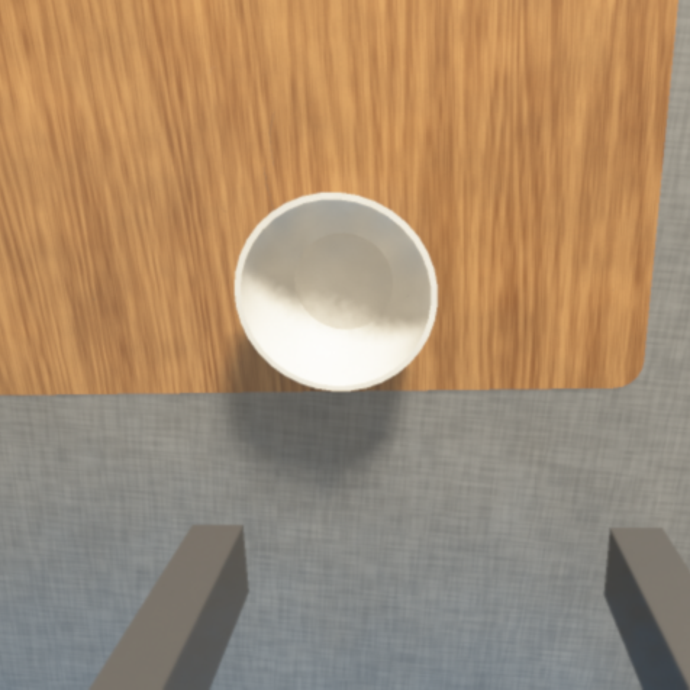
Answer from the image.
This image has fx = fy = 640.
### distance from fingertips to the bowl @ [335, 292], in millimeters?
The gap is 231 millimeters.

